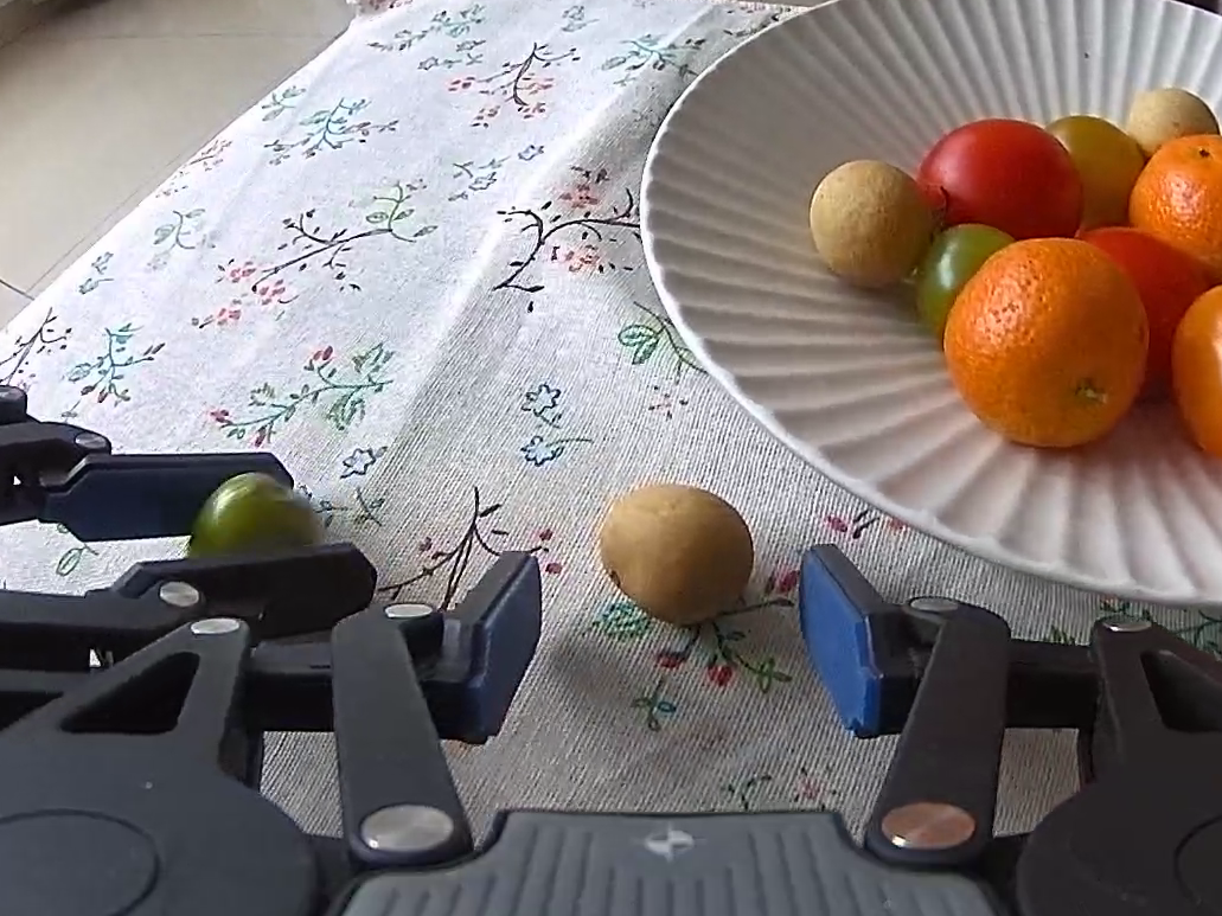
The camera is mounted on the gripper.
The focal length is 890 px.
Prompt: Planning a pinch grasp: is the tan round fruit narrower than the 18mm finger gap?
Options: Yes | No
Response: No

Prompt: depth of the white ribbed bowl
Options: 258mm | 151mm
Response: 151mm

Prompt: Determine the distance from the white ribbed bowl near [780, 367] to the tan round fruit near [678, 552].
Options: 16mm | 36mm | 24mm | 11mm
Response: 36mm

